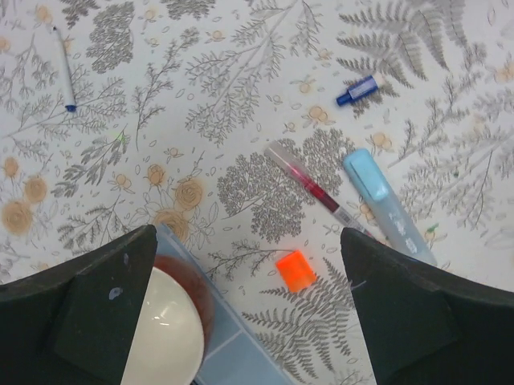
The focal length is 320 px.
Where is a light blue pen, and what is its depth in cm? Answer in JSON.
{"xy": [395, 222], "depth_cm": 26.1}
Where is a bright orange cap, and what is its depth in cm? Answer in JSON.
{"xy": [297, 273], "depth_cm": 28.1}
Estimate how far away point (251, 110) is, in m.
0.291
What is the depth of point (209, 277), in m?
0.309
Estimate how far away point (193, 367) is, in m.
0.232
